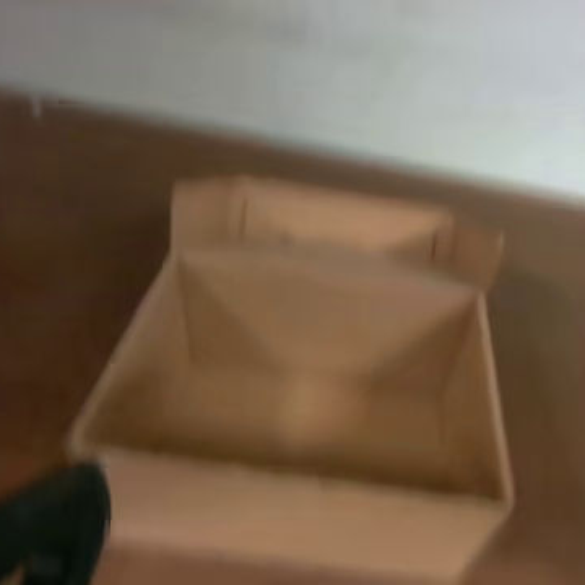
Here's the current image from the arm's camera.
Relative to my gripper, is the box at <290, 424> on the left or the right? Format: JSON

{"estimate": "left"}

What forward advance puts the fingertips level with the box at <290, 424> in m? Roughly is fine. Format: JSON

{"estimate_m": 0.21}

